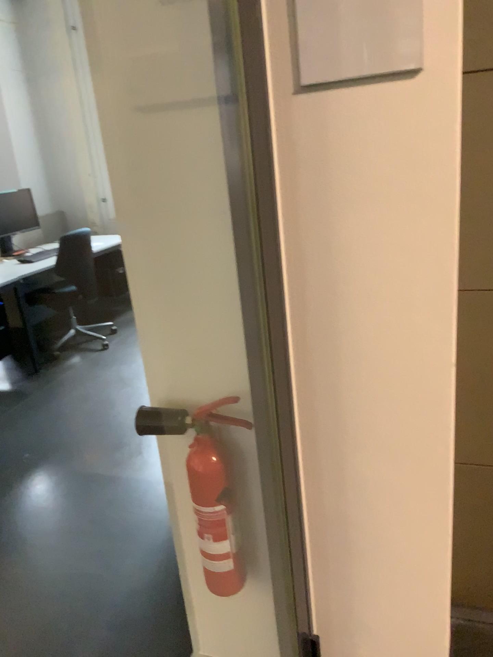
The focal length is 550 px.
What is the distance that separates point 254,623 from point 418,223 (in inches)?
45.5

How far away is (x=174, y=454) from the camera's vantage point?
138cm

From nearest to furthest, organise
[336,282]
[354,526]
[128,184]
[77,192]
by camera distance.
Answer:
[336,282]
[128,184]
[354,526]
[77,192]

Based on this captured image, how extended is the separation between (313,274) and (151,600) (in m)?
1.41

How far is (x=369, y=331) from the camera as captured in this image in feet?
3.67

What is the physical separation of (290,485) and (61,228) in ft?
5.12

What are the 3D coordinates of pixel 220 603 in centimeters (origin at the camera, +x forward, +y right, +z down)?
(152, -7, 78)

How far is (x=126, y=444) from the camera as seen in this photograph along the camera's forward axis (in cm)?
269

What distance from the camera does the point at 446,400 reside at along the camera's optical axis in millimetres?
1130

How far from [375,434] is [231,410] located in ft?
1.08

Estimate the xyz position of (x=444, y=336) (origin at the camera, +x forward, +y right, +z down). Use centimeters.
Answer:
(107, 39, 3)

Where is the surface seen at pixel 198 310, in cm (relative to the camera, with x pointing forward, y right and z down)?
(123, -11, -2)

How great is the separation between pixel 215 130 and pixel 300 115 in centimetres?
18

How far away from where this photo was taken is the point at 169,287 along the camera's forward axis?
4.03 ft

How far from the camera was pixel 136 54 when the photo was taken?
1.08 metres

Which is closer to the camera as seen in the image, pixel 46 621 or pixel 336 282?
pixel 336 282

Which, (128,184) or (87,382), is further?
(87,382)

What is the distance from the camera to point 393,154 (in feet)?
3.25

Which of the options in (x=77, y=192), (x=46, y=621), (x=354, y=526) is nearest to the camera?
(x=354, y=526)

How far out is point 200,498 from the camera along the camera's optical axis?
4.30ft

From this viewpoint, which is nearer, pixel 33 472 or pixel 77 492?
pixel 77 492

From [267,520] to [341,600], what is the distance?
0.32 metres

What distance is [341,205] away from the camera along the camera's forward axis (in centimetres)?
105
